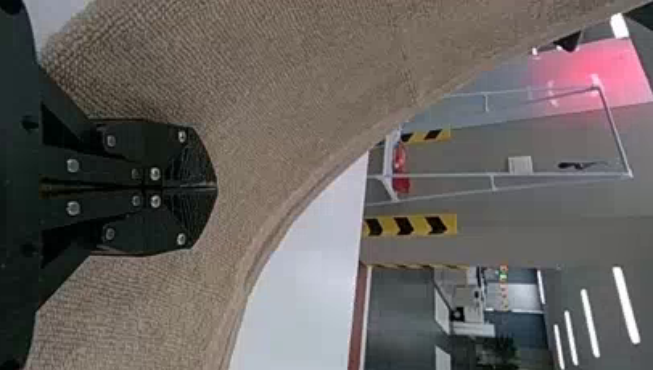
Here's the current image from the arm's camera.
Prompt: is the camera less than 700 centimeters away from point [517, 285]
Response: no

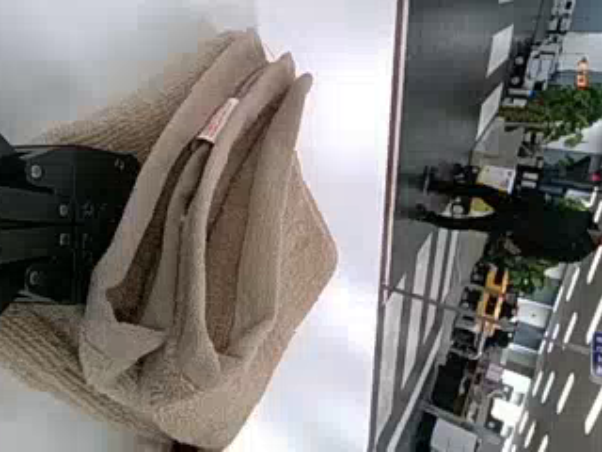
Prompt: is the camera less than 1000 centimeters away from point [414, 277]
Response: yes

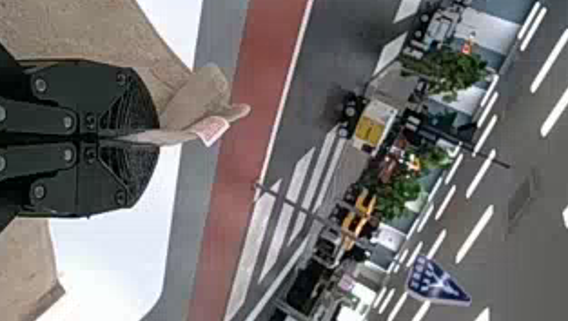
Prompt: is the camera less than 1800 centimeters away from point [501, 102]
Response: yes

